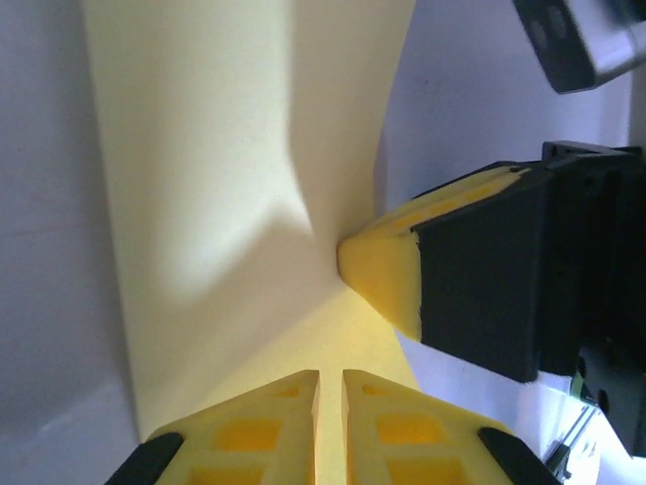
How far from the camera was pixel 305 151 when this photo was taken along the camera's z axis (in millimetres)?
123

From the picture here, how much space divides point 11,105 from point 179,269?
48mm

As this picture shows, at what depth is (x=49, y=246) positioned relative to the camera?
0.269ft

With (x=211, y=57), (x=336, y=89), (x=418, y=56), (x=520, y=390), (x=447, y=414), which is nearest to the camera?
(x=447, y=414)

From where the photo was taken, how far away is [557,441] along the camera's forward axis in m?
0.456

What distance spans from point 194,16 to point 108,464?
112 mm

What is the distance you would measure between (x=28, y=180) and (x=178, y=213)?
0.031 m

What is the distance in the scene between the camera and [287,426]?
0.066 meters

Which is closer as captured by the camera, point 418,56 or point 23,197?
point 23,197

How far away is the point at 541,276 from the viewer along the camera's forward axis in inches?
4.12

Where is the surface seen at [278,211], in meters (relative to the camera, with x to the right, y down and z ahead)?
(-0.014, -0.009, 0.121)

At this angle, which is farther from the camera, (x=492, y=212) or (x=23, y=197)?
(x=492, y=212)

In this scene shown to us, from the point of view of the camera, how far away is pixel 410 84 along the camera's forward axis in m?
0.152

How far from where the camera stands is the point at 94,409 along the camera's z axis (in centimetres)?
9.4

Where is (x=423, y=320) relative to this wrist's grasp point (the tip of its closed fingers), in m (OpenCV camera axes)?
(0.028, -0.011, 0.026)

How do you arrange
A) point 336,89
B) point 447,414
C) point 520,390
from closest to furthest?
point 447,414, point 336,89, point 520,390

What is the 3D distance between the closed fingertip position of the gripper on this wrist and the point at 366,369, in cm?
7.8

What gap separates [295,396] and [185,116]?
69 millimetres

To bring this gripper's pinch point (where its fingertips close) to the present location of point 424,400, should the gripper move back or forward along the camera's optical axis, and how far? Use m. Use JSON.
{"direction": "back", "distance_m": 0.020}

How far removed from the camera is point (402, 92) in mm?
150

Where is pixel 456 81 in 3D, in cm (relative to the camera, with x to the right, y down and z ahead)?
(5.8, -7.0, 17.3)

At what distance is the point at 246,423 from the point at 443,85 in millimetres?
153

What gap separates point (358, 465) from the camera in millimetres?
56

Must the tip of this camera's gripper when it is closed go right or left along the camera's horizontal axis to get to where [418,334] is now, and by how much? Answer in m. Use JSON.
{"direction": "right", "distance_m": 0.027}

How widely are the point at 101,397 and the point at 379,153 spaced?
0.115 meters

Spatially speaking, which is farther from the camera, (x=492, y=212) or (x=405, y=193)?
(x=405, y=193)

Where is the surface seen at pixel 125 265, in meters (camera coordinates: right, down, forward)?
(-0.047, 0.005, 0.093)
